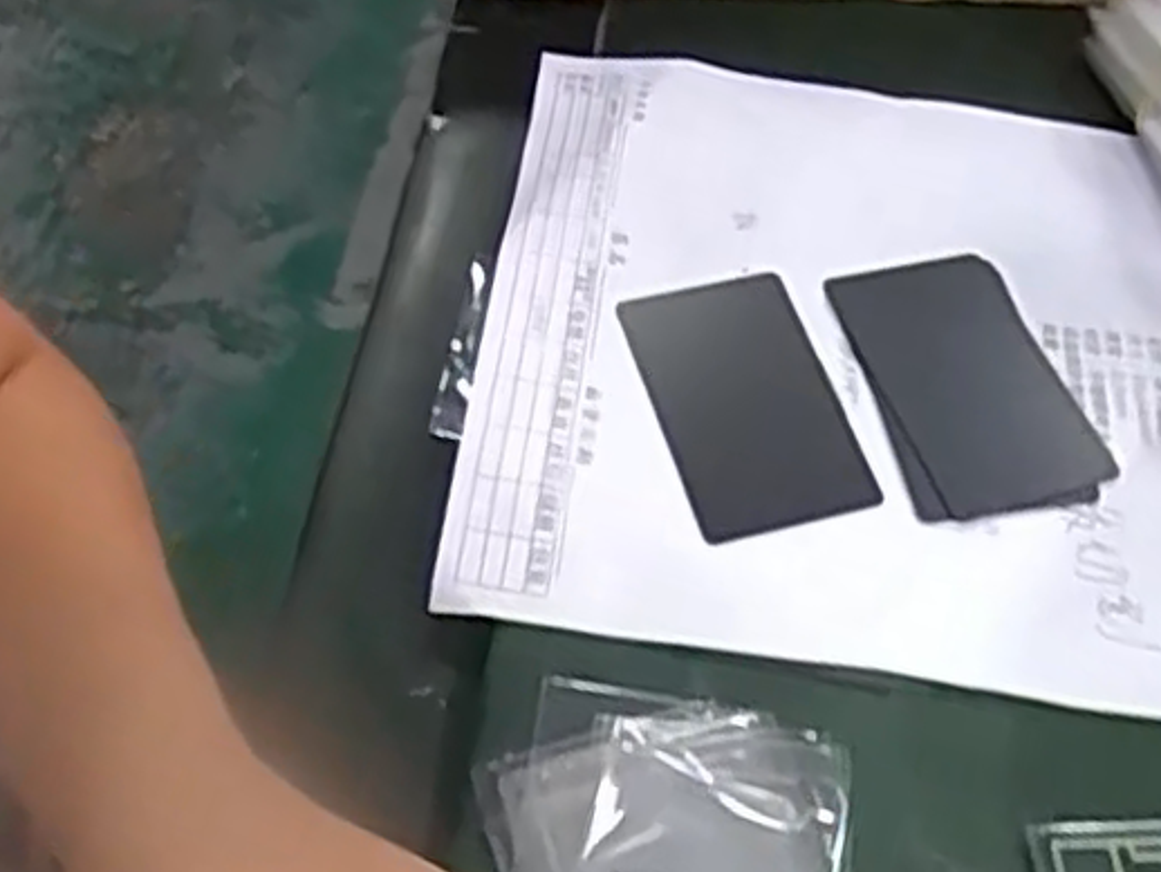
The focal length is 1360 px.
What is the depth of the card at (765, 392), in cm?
40.4
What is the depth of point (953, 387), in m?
0.409
